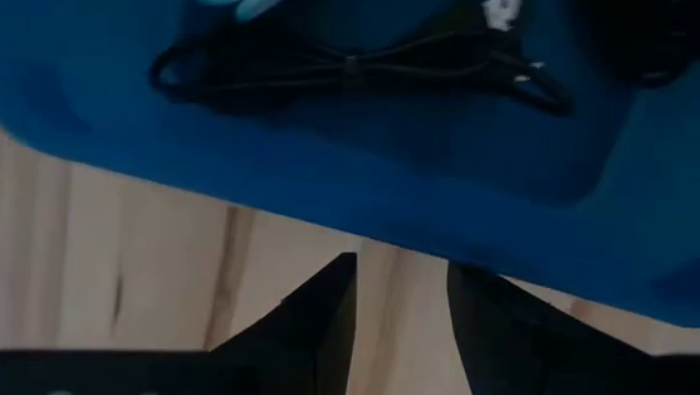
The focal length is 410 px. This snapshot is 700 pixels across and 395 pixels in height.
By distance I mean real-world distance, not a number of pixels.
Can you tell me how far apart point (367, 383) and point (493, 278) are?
10.8 cm

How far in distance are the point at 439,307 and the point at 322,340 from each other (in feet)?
0.36

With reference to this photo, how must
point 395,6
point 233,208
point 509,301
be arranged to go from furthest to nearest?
point 233,208 → point 395,6 → point 509,301

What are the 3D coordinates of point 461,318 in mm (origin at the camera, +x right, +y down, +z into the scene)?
(26, 28, 93)

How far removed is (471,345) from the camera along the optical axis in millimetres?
87

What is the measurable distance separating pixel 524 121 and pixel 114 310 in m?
0.17

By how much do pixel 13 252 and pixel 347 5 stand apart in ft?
0.50

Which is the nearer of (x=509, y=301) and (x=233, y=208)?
(x=509, y=301)

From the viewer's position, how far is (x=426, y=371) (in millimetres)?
170

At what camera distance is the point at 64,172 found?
5.98 inches

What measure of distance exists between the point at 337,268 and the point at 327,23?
0.08m

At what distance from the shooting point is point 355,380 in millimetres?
172

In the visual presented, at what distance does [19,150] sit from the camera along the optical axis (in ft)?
0.49

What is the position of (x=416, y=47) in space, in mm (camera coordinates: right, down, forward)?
(21, -47, 127)

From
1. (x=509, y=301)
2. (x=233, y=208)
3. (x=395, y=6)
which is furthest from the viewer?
(x=233, y=208)

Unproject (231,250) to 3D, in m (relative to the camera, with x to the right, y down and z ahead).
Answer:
(-0.045, 0.021, 0.158)

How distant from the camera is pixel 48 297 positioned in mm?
163

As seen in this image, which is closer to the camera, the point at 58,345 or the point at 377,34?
the point at 377,34

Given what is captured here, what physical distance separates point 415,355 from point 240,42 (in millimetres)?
136

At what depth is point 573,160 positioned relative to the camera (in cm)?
14.5

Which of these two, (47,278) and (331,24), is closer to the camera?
(331,24)

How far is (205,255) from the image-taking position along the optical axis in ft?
0.52

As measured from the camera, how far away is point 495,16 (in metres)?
0.13
